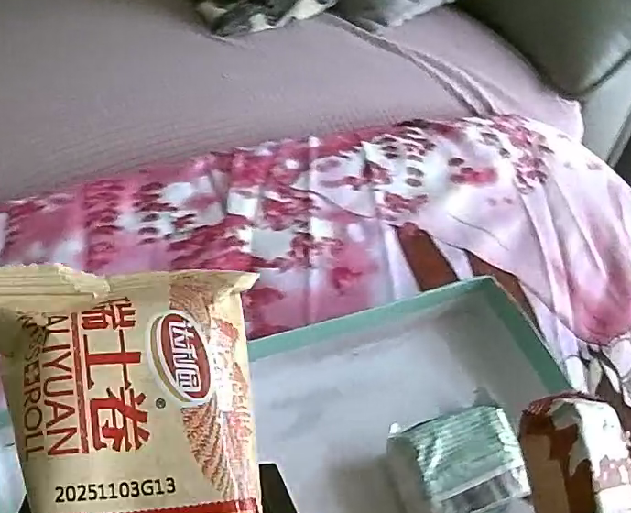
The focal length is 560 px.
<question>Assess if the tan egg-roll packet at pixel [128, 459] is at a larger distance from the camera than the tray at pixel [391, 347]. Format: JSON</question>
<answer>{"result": false}</answer>
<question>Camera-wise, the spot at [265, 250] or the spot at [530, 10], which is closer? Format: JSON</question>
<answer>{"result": "spot at [265, 250]"}</answer>
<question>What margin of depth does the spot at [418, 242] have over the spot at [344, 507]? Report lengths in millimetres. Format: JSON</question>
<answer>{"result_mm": 138}</answer>
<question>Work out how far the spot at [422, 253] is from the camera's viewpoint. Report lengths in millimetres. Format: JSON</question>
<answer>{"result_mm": 379}</answer>
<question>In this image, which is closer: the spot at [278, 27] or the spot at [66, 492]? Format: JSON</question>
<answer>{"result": "spot at [66, 492]"}</answer>
